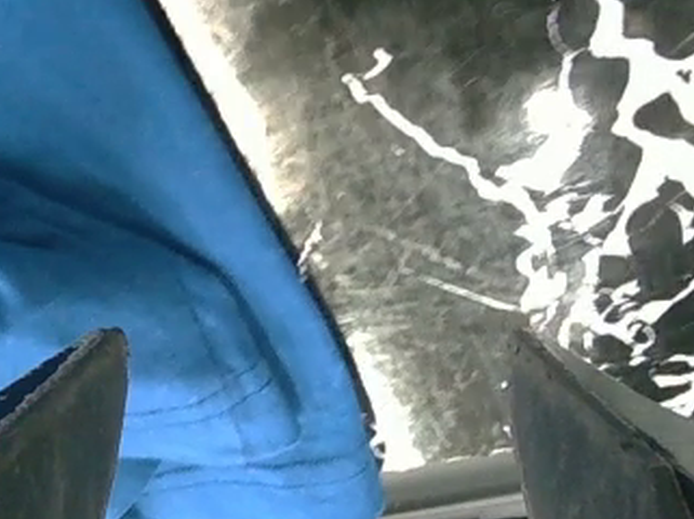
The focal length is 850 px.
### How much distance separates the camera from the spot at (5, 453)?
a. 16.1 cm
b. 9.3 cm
b. 9.3 cm

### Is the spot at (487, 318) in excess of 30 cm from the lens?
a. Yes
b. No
b. No

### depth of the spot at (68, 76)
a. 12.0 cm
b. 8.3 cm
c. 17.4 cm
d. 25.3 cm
c. 17.4 cm

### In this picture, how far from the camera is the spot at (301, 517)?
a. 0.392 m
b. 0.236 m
b. 0.236 m

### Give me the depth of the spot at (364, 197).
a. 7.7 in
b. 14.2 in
a. 7.7 in

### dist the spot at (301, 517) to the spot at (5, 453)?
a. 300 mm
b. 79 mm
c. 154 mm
c. 154 mm

